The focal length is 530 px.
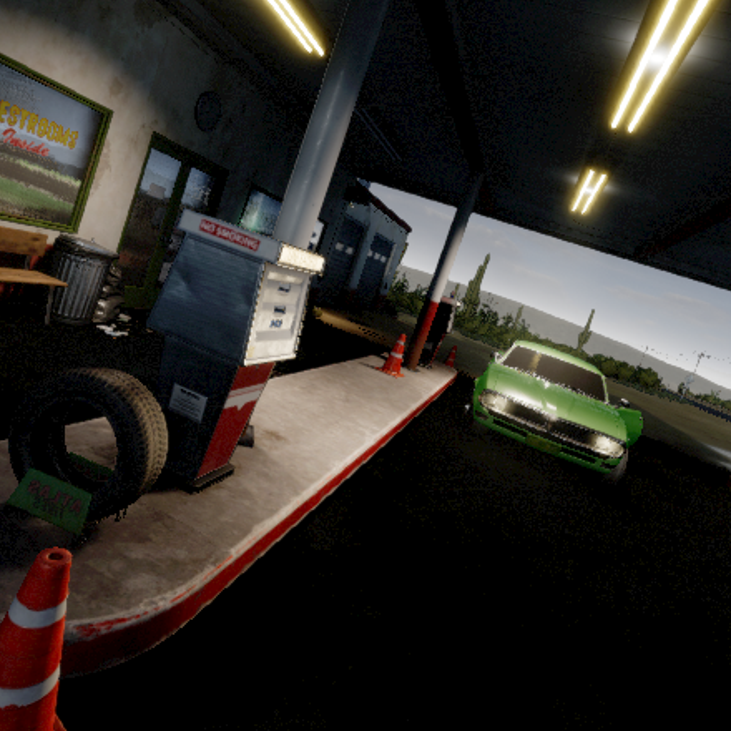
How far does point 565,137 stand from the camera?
682cm

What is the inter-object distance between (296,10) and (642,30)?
3611 millimetres

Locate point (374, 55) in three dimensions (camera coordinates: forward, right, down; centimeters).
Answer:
(634, 12, -391)

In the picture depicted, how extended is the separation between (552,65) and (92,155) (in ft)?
17.7

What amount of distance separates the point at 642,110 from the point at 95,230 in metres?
6.54

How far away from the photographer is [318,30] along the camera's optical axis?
5977 millimetres

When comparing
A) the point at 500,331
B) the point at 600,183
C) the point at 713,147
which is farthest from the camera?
the point at 500,331

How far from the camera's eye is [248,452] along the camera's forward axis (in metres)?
3.99

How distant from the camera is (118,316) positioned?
24.4ft

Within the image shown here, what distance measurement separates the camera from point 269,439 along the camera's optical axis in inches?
172

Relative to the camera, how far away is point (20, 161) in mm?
5646

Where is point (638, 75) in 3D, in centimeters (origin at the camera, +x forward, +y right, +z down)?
(429, 237, -251)

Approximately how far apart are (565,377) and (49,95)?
25.2ft

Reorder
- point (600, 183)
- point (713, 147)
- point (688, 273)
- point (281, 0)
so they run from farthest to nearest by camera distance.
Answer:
point (688, 273) > point (600, 183) > point (713, 147) > point (281, 0)

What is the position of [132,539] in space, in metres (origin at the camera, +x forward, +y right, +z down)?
(2.62, -1.08, 0.79)

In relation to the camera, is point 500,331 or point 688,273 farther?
point 500,331

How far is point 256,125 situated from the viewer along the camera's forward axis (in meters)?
9.07

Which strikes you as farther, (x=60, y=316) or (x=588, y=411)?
(x=588, y=411)

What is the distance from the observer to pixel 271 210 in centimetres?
1079

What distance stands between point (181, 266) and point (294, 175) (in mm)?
1271

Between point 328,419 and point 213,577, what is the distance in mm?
2855

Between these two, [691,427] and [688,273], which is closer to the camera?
[688,273]

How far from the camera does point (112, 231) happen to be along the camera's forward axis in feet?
23.4
